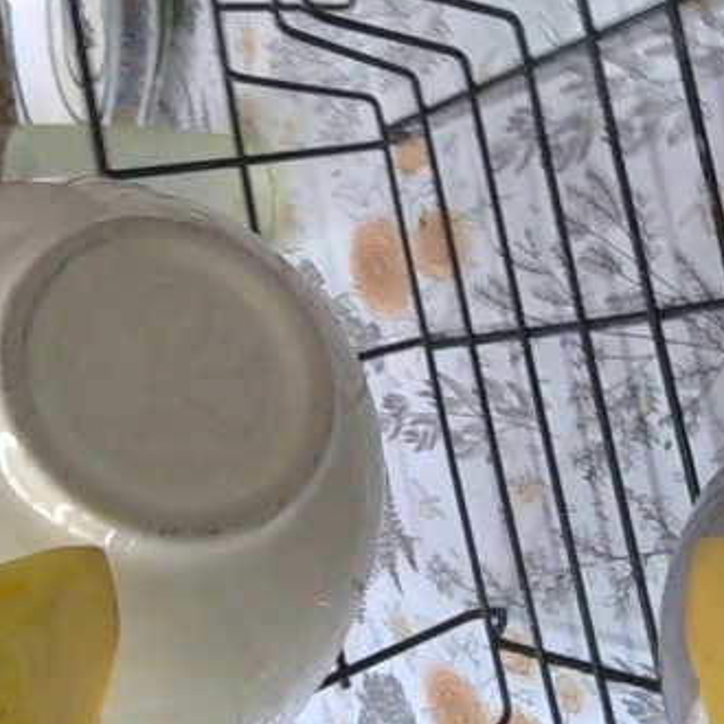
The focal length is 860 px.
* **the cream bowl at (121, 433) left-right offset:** left 3.4 cm
